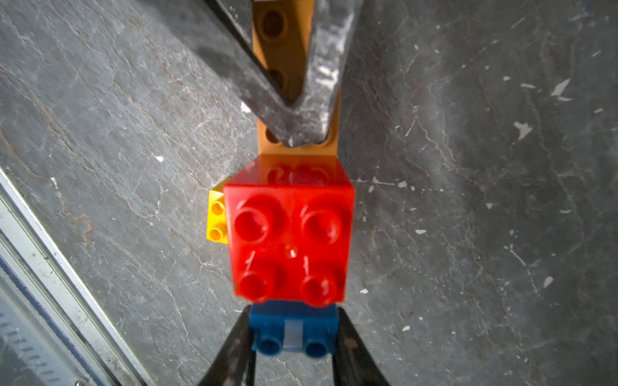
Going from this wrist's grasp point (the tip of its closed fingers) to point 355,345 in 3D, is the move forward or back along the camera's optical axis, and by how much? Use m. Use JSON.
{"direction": "back", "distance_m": 0.023}

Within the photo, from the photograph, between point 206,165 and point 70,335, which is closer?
point 206,165

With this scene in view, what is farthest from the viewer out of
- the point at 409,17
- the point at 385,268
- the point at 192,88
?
the point at 385,268

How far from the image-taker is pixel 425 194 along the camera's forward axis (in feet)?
0.48

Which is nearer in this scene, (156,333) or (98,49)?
(98,49)

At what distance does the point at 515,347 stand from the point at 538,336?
0.02m

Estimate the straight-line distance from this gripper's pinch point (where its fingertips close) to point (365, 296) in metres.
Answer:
0.10

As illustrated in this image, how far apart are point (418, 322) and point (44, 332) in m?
0.35

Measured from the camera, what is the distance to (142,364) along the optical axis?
0.733 feet

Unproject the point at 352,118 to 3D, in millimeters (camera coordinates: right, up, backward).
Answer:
(34, 44, -135)

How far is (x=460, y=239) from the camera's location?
0.15 meters

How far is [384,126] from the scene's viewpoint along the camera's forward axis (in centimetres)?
13.4

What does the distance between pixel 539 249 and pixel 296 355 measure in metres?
0.21

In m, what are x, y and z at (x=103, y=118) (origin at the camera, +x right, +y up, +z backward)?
(-0.132, 0.048, -0.148)

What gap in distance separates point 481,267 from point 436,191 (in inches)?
2.67

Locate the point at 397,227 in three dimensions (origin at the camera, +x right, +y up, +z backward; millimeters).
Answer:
(71, -22, -154)

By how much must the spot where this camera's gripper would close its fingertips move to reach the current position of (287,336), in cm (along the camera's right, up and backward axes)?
(-0.4, 0.2, 1.5)

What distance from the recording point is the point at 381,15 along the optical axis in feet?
0.39

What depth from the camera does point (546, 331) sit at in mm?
171

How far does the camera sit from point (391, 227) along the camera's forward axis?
15.5cm

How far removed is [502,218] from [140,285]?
0.29 m

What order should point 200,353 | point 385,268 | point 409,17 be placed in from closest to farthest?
point 409,17 → point 385,268 → point 200,353

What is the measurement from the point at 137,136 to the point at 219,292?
0.13 m

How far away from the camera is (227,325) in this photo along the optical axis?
197 mm

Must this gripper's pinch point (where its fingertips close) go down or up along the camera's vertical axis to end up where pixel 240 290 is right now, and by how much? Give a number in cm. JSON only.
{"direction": "up", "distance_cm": 2.7}

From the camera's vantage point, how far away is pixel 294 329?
79mm

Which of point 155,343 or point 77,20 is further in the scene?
point 155,343
